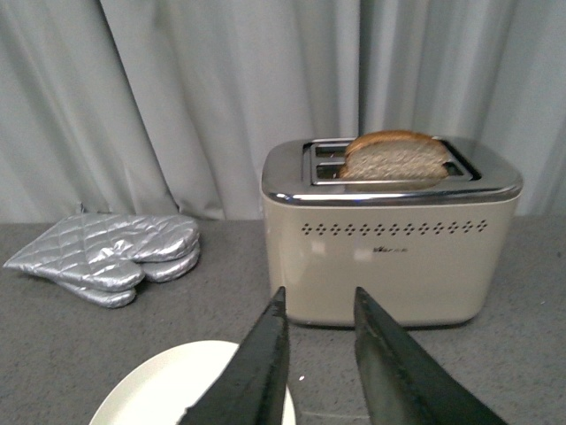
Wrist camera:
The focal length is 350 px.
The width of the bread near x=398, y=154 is 5 centimeters.
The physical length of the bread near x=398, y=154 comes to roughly 10 centimeters.
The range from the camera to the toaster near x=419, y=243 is 33 centimeters.
